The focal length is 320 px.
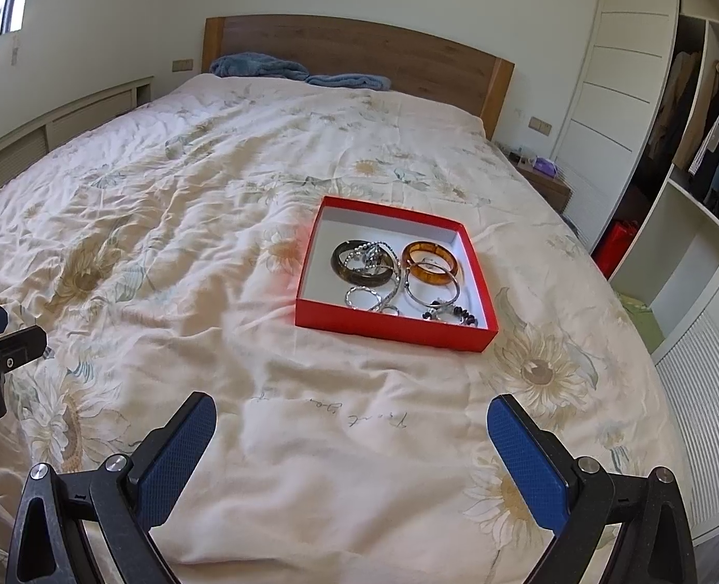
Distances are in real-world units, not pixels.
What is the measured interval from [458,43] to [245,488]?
6.748 feet

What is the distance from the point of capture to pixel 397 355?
0.299m

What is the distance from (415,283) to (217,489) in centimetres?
30.7

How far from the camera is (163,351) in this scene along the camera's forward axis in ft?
0.794

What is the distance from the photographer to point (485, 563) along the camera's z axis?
15.0cm

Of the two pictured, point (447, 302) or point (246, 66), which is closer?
point (447, 302)

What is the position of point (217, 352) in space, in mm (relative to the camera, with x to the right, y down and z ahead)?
(-126, 53, 263)

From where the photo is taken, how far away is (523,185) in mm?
861

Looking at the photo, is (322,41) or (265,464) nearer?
(265,464)

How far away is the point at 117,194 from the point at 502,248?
65.8cm

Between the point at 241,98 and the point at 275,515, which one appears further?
the point at 241,98

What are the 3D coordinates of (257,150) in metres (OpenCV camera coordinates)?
(-0.219, -0.308, 0.621)

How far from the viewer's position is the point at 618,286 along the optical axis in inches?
49.95

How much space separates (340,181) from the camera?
55.9 centimetres

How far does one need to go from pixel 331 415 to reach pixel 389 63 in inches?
73.82

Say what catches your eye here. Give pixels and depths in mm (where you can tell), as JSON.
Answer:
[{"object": "dark beaded bracelet", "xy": [456, 311]}, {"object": "red box", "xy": [396, 331], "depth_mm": 303}, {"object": "amber bangle", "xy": [433, 278]}, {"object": "dark bangle", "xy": [344, 274]}, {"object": "bed", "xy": [137, 209], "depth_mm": 389}]

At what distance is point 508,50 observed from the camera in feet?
4.457

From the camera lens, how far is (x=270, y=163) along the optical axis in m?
0.590
